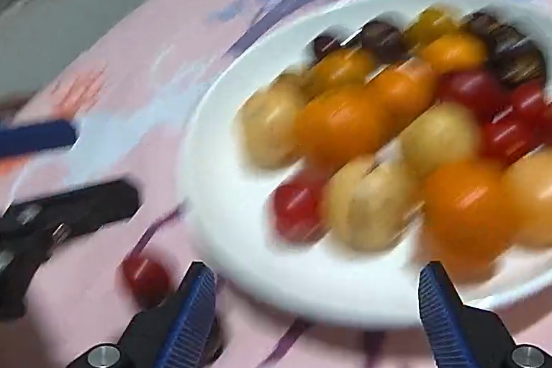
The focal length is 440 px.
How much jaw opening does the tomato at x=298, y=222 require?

Approx. 0.023 m

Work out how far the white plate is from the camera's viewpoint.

Approx. 0.194 m

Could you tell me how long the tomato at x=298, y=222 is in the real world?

Approx. 0.033 m

